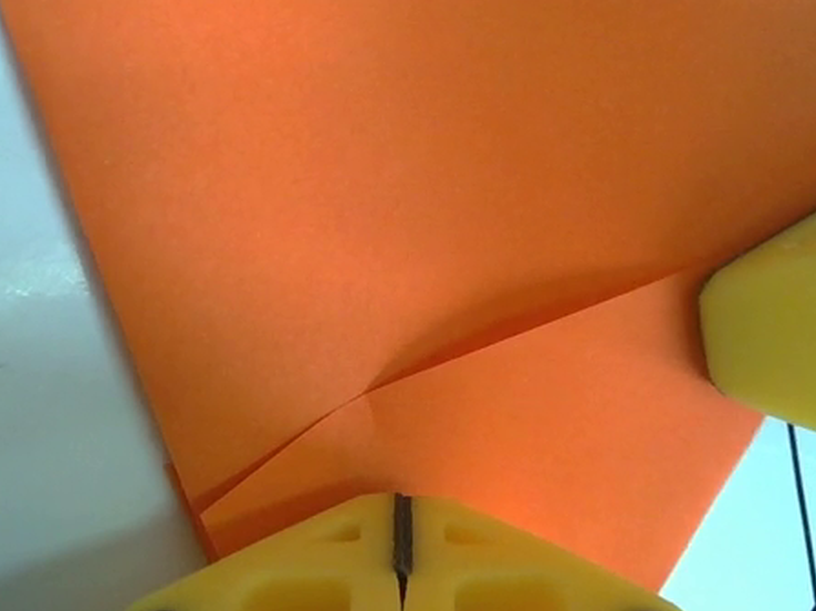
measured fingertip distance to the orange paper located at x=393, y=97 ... 2.2 in
